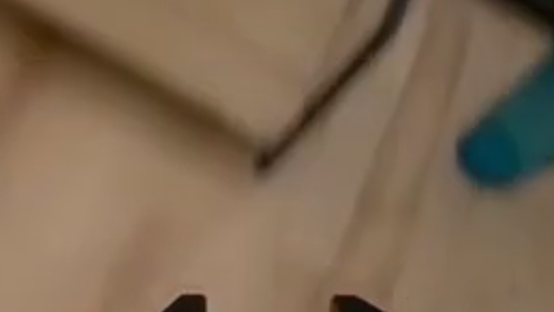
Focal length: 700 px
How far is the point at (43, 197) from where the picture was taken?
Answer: I'd say 445 millimetres.
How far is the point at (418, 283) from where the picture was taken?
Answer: I'd say 540 millimetres.
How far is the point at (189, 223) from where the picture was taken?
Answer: I'd say 481 millimetres.
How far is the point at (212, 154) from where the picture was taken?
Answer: I'd say 513 millimetres.
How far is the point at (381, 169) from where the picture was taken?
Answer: I'd say 574 millimetres.
